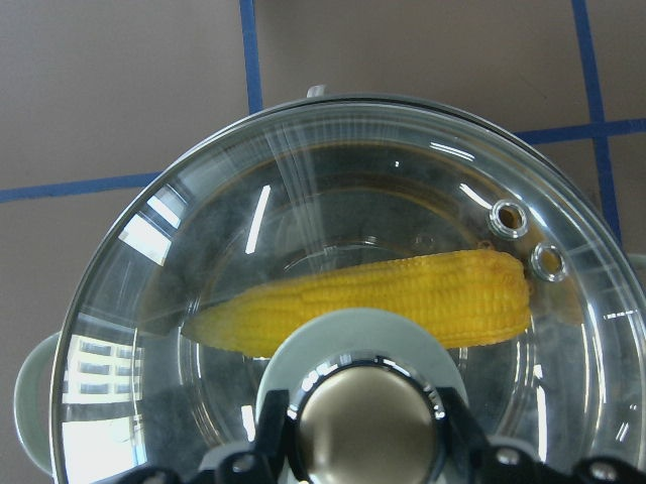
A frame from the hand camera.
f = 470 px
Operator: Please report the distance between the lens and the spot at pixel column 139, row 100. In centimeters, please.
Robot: 34 centimeters
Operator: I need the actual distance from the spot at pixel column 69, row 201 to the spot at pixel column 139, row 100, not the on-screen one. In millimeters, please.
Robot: 89 millimeters
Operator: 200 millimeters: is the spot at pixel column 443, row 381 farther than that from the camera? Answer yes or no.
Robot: no
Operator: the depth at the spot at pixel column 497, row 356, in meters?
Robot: 0.23 meters
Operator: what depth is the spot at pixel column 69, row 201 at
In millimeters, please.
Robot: 337 millimeters
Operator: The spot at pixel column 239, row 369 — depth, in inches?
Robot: 10 inches
